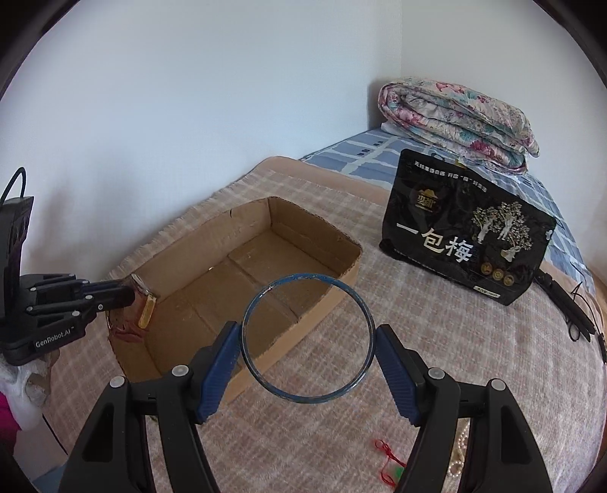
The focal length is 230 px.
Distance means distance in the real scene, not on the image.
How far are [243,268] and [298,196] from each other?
0.206 m

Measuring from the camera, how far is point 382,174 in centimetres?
54.3

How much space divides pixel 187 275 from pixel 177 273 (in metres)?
0.015

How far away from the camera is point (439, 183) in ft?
0.778

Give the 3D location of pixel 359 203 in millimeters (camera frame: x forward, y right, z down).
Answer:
(416, 100, -111)

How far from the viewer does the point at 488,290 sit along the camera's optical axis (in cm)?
25.2

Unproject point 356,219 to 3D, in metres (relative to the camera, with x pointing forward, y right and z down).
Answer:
(0.383, 0.085, -0.075)

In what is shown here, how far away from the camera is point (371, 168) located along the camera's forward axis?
0.576 meters

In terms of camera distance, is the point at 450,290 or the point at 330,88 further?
the point at 330,88

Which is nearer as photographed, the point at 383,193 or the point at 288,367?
the point at 288,367

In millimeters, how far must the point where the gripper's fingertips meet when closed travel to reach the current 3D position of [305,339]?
117

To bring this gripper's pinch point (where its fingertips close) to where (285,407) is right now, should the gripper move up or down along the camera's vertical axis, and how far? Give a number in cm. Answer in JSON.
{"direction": "down", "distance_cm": 9.6}

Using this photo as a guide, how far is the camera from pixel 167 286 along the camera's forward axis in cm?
25.9

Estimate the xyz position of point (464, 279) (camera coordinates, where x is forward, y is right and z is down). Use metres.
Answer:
(0.268, 0.219, 0.022)

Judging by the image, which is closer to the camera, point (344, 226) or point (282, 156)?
point (344, 226)

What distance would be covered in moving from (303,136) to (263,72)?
25.3 centimetres

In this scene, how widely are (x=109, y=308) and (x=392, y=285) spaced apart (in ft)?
1.029

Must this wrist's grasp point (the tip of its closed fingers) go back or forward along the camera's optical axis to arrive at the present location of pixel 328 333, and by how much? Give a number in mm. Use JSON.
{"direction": "forward", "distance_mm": 113}

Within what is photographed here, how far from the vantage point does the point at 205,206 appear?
1.355ft

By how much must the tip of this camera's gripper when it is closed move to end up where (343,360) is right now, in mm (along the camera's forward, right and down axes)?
(91, 37, 62)

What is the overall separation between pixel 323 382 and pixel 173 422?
0.179 m

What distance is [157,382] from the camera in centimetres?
6.4

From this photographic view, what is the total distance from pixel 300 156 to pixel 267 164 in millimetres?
175

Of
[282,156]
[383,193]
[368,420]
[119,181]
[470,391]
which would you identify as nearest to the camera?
[470,391]

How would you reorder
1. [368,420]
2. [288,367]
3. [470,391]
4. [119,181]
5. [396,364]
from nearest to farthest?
[470,391] → [396,364] → [368,420] → [288,367] → [119,181]

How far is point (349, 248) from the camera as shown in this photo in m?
0.256

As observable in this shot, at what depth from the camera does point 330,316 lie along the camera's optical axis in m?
0.256
